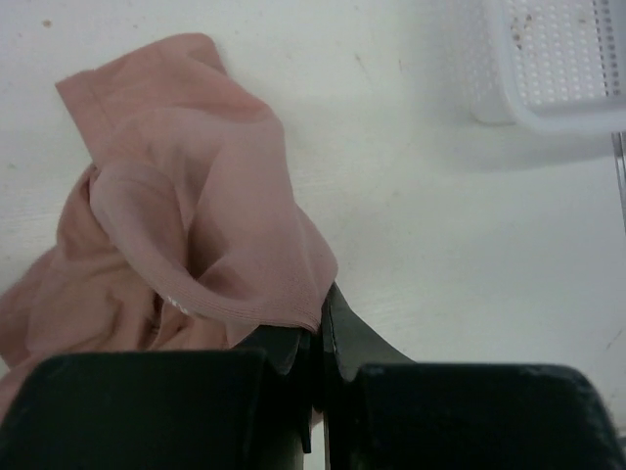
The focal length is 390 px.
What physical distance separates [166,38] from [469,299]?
0.372 m

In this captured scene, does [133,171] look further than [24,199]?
No

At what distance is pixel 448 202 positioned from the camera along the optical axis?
1.245ft

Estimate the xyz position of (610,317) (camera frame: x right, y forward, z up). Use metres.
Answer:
(0.312, 0.408, -0.082)

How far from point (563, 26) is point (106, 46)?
451 mm

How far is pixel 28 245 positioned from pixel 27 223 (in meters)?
0.018

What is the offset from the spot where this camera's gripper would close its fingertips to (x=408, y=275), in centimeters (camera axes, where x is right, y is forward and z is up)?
(8.6, 22.5, -1.6)

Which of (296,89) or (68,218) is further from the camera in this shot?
(296,89)

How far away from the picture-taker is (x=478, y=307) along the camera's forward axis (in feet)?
1.265

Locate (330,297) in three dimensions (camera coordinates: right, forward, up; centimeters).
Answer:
(0.3, 12.0, -1.7)

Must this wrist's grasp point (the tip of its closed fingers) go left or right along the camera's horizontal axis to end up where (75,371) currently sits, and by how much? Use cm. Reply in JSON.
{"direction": "left", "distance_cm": 2.0}

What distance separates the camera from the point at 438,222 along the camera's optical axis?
0.378 m

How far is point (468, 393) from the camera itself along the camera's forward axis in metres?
0.032

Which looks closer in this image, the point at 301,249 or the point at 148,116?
the point at 301,249

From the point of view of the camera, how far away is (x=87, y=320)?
293 mm

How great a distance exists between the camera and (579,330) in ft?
1.322

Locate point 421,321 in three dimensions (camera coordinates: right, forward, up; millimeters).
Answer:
(98, 377, -79)

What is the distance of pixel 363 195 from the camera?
367mm

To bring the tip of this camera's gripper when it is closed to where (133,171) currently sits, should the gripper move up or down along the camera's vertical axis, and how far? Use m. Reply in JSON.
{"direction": "up", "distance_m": 0.068}

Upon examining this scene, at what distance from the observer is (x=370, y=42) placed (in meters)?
0.366

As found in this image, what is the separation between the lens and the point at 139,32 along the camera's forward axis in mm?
336

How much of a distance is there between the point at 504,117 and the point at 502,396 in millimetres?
368

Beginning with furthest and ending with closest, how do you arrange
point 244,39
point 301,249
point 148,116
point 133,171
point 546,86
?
point 546,86
point 244,39
point 148,116
point 133,171
point 301,249

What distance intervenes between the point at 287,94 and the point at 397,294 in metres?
0.215

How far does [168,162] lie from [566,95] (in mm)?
399

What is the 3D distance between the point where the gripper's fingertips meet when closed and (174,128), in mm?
199

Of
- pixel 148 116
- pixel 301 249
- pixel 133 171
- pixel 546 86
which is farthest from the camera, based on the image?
pixel 546 86
